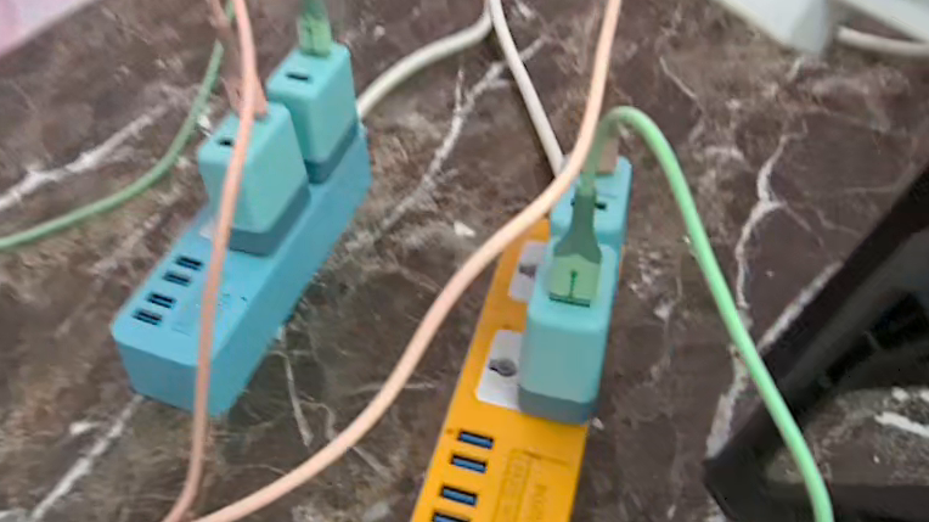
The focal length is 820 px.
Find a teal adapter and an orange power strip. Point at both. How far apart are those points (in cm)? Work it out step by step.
Teal adapter: pixel (566, 332), depth ≈ 25.8 cm
Orange power strip: pixel (501, 480), depth ≈ 27.4 cm
Difference in the image plane ≈ 5.0 cm
Depth difference = 27.4 - 25.8 = 1.6 cm
Straight-line distance = √(difference in the image plane² + depth difference²) = √(5.0² + 1.6²) = 5.2 cm
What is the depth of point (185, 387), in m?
0.33
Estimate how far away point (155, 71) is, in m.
0.51
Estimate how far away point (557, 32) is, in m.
0.52
